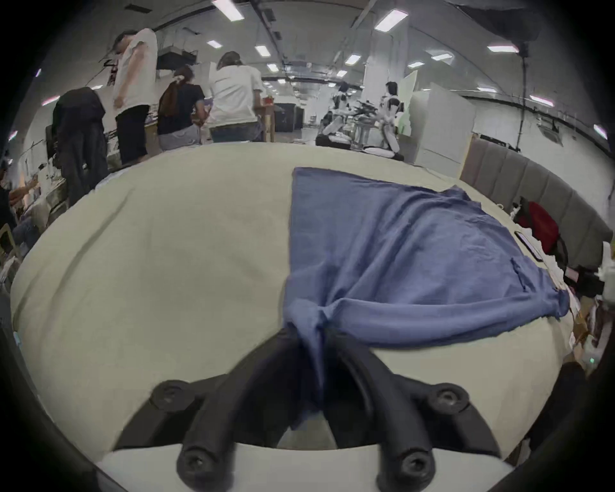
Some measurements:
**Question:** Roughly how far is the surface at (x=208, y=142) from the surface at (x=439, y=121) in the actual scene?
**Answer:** 3279 mm

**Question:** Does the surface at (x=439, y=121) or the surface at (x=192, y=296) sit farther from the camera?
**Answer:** The surface at (x=439, y=121)

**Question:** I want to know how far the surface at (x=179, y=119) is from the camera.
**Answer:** 891 mm

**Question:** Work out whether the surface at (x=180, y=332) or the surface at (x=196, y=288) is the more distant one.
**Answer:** The surface at (x=196, y=288)

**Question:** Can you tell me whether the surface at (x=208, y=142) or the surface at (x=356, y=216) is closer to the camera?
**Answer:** The surface at (x=356, y=216)

